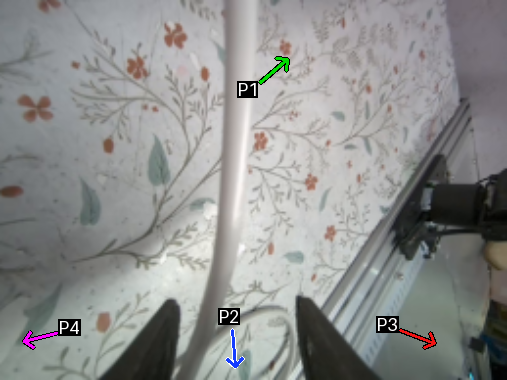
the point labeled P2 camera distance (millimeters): 178
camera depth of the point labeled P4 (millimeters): 107
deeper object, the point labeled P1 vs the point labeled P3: point labeled P3
